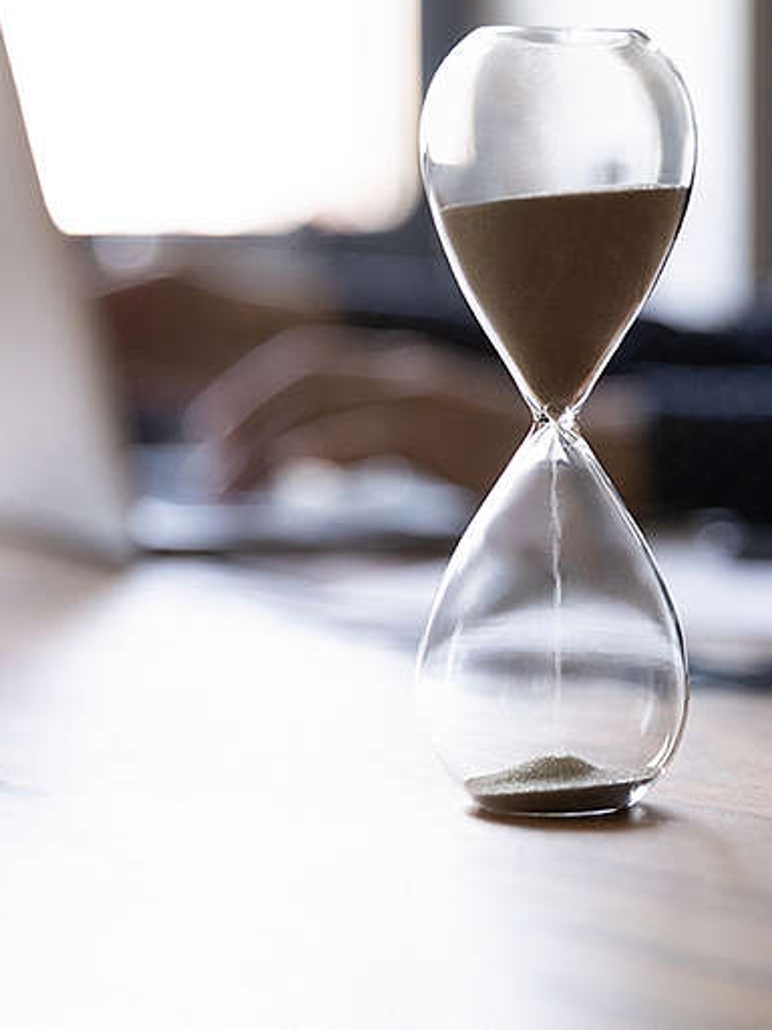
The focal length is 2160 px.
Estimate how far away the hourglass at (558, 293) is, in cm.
47.3
